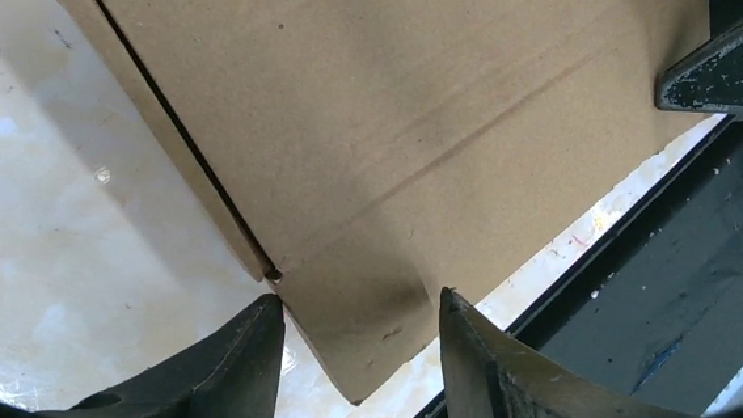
distance camera to the box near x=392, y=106: 5 in
